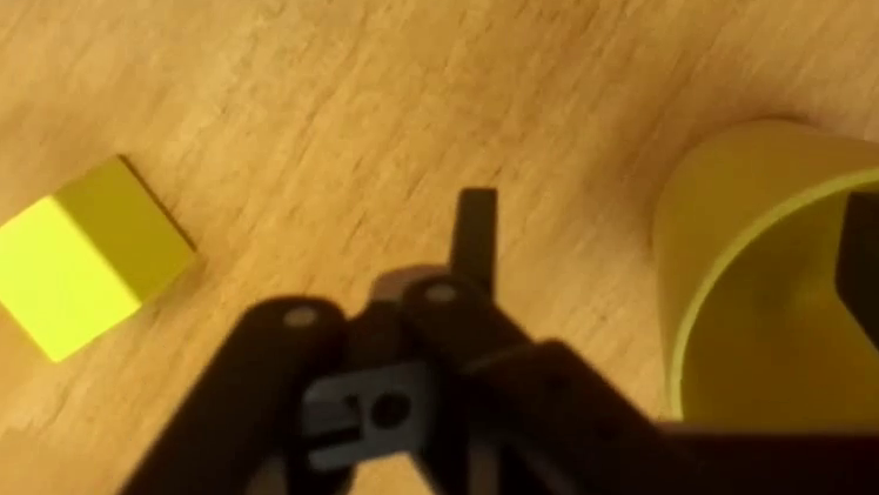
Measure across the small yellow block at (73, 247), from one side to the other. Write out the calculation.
Physical size ≈ 3.4 cm
Edge pixels: (41, 199), (123, 321)
Size in pixels = √((123 − 41)² + (321 − 199)²) = 147 px
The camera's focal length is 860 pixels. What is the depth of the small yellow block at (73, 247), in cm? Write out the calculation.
Distance from the camera = focal length × physical size ÷ size in pixels = 860 × 3.4 ÷ 147 = 19.9 cm
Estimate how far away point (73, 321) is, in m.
0.205
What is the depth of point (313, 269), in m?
0.233
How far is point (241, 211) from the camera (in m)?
0.229
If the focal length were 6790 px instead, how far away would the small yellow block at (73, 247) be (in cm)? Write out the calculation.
Distance from the camera = focal length × physical size ÷ size in pixels = 6790 × 3.4 ÷ 147 = 157.0 cm
